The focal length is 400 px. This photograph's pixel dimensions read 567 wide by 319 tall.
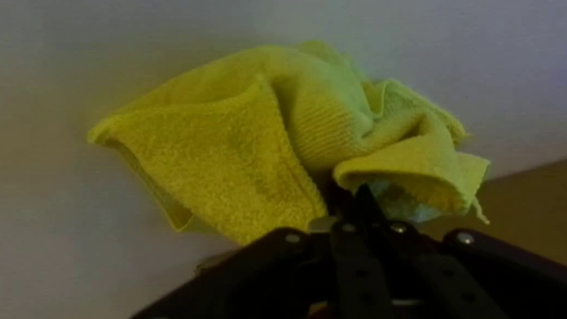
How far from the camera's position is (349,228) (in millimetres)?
127

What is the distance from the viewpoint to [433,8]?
23.5 centimetres

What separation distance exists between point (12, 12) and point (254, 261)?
228 millimetres

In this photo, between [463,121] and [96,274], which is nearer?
[463,121]

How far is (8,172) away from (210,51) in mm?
194

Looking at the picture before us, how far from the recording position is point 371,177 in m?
0.156

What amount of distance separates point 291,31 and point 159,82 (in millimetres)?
93

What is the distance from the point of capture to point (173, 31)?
242mm

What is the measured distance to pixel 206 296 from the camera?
0.311 ft

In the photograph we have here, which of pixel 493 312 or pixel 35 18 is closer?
pixel 493 312

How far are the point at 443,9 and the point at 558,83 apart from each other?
97mm

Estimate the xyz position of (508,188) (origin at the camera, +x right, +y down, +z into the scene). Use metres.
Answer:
(0.160, 0.021, 0.290)

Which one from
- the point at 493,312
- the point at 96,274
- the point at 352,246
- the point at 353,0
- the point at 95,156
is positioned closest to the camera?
the point at 493,312

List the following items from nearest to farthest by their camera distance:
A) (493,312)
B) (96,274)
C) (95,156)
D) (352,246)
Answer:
1. (493,312)
2. (352,246)
3. (95,156)
4. (96,274)

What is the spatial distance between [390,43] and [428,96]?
1.91 inches

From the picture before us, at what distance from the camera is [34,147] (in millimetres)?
295

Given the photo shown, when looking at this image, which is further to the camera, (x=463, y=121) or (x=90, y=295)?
(x=90, y=295)

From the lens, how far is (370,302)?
0.087 metres

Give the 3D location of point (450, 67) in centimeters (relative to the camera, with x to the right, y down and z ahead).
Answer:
(10.6, -5.9, 25.8)

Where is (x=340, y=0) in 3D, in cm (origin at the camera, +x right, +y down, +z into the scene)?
(3.3, -9.2, 23.2)

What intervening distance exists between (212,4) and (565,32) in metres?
0.212

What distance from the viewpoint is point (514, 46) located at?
249 mm

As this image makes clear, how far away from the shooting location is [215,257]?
380 millimetres
